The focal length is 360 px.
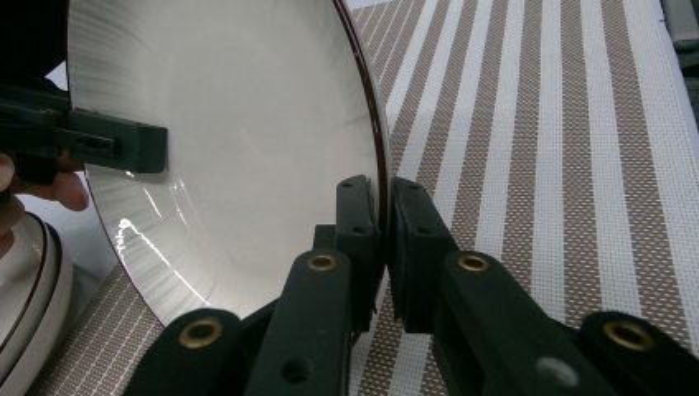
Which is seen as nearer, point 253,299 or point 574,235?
point 574,235

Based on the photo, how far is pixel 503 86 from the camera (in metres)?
0.209

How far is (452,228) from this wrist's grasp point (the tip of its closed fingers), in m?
0.063

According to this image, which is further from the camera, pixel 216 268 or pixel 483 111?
pixel 483 111

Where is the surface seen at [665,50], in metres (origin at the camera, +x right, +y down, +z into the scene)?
(0.167, -0.078, 0.188)

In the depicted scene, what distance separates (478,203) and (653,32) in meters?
0.148

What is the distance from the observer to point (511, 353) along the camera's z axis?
0.155ft

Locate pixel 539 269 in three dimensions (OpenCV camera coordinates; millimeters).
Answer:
(75, 28, 140)

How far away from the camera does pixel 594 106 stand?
0.179 metres

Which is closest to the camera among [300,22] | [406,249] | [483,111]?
[406,249]

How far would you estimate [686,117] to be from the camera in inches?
6.30

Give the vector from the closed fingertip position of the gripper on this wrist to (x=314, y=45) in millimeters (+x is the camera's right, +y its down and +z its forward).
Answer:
(-20, -55, 2)

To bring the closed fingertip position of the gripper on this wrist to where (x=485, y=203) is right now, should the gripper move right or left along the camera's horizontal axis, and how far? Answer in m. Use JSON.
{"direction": "right", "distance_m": 0.054}

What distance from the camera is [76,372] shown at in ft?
0.616

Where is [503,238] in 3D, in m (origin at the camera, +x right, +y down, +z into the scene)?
(0.066, 0.017, 0.152)

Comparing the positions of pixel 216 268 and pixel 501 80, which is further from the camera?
pixel 501 80

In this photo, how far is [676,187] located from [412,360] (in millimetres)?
126

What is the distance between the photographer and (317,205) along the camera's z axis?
0.463 feet

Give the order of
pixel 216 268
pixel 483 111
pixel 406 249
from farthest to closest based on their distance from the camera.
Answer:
pixel 483 111, pixel 216 268, pixel 406 249

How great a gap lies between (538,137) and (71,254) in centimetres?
31.2

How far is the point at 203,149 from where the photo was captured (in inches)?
6.94

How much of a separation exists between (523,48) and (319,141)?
0.169m

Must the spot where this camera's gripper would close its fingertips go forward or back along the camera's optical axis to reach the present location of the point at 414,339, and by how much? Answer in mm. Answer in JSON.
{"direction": "forward", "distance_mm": 25}

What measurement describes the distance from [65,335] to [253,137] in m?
0.170

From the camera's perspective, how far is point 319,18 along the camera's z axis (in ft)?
0.351

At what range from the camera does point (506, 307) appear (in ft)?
0.186

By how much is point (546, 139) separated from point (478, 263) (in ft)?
0.443
